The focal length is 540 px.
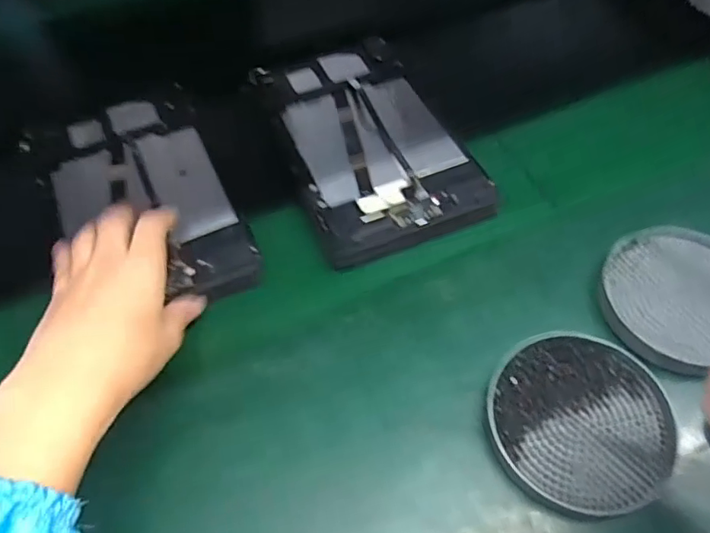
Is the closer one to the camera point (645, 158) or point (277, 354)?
point (277, 354)

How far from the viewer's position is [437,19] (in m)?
0.941

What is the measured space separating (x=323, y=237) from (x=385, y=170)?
0.086 meters

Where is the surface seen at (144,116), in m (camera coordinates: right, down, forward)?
(-0.200, -0.142, 0.516)

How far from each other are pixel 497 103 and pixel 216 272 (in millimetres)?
640

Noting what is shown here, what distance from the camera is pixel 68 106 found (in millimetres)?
858

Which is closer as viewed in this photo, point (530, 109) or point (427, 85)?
point (530, 109)

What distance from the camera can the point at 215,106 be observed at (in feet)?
1.727

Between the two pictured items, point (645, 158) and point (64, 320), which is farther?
point (645, 158)

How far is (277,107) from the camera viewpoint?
0.525m

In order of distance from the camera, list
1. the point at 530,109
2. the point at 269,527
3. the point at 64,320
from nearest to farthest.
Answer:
the point at 64,320
the point at 269,527
the point at 530,109

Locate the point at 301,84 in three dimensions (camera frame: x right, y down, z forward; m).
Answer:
(-0.053, -0.182, 0.544)

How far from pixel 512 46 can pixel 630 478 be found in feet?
2.324

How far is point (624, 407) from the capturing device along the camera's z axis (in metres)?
0.360

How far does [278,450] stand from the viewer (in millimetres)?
381

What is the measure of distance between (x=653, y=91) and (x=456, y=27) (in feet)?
1.490

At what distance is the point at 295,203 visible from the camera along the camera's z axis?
1.501 ft

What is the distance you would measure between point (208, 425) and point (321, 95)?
327 millimetres

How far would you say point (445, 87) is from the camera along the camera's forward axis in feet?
3.159

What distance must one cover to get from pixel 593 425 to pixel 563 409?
0.066ft

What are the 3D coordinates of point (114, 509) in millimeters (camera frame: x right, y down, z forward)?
(-145, 147, 329)

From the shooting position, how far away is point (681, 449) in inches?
13.14

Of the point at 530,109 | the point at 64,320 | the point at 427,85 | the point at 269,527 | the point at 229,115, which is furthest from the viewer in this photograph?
the point at 427,85
